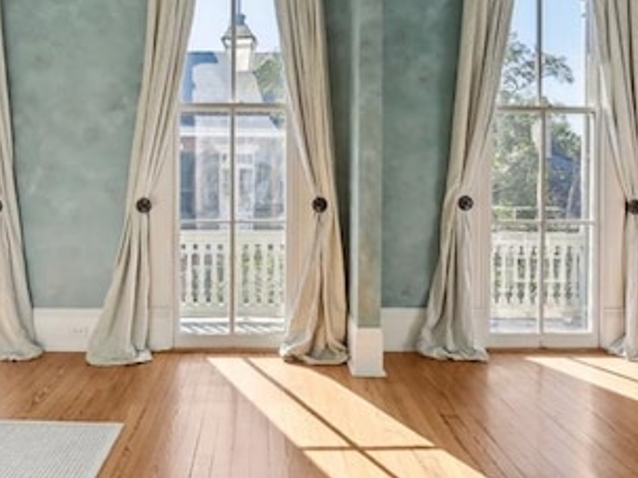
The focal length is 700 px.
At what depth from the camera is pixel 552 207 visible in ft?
16.7

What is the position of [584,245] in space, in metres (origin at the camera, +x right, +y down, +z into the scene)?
(1.86, 0.03, 5.13)

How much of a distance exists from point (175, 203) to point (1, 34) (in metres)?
1.65

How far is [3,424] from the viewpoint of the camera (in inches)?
135

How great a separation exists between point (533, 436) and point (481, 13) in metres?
2.74

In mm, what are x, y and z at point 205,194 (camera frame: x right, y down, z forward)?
(-802, -314, 4840)

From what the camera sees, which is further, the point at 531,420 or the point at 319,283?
the point at 319,283

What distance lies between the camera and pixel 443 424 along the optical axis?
3645 mm

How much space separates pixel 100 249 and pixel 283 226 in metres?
1.28

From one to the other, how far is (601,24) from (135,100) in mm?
3248

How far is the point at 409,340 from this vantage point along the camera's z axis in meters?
4.97

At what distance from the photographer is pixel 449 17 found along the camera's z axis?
481 centimetres

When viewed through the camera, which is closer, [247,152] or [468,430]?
[468,430]

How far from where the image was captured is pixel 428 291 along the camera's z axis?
4964 millimetres

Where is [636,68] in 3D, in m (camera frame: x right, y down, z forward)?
(2.16, -1.18, 4.87)

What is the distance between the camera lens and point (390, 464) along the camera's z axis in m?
3.14

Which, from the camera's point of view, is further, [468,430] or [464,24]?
[464,24]

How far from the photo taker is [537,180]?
507cm

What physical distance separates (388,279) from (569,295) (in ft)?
4.31

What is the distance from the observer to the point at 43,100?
4637 mm

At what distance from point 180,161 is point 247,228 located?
67 cm
